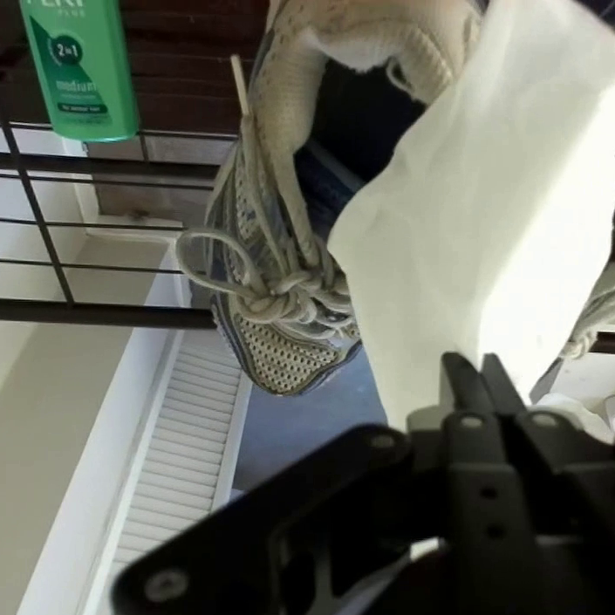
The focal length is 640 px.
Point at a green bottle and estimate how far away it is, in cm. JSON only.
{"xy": [73, 27], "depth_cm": 25.8}
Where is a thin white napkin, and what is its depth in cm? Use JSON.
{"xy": [469, 242], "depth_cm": 16.0}
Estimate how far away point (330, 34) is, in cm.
18.1
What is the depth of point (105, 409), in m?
1.25
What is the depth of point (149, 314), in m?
0.40
